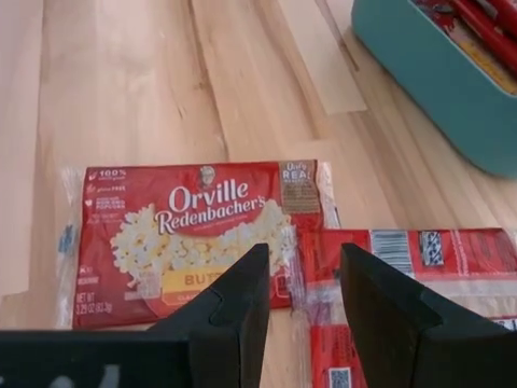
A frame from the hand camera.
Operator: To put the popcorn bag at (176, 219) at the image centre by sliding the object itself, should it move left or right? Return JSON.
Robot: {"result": "right"}
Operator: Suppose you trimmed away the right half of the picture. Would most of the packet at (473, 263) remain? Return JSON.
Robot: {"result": "no"}
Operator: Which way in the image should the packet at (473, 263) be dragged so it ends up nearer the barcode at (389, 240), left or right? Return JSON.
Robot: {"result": "left"}
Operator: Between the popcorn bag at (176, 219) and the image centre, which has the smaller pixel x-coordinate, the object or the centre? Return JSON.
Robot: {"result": "the object"}
